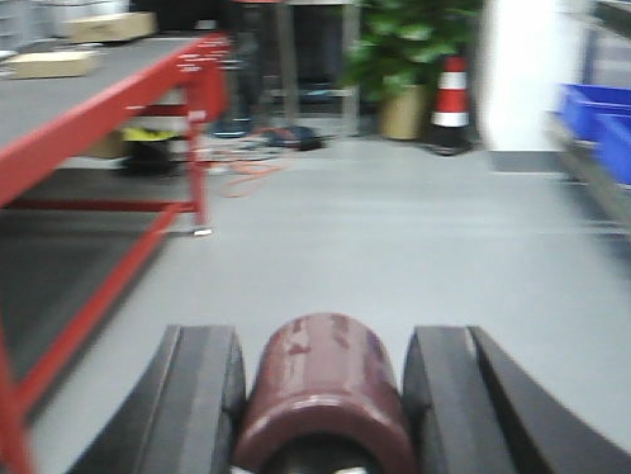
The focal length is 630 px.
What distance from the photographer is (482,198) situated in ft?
8.888

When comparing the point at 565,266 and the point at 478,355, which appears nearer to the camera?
the point at 478,355

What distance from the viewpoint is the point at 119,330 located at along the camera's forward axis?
6.514 ft

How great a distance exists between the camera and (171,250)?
2.385m

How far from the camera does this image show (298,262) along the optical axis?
7.578 feet

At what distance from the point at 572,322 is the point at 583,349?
0.500 feet

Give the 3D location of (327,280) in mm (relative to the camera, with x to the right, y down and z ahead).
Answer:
(43, 155, 2231)

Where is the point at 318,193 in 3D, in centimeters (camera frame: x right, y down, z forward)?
(1.4, -19.8, 281.3)

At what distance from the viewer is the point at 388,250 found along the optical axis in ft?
7.777

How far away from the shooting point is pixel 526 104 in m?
3.159

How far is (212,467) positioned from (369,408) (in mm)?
22

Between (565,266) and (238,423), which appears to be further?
(565,266)

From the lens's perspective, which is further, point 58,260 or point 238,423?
point 58,260

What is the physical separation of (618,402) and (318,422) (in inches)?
69.48

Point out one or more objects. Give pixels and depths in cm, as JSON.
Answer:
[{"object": "cylindrical capacitor", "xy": [322, 407], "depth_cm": 9.0}]

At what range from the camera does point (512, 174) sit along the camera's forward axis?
2.989 m

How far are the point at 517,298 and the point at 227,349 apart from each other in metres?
2.129

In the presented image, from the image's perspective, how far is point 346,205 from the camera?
2692mm
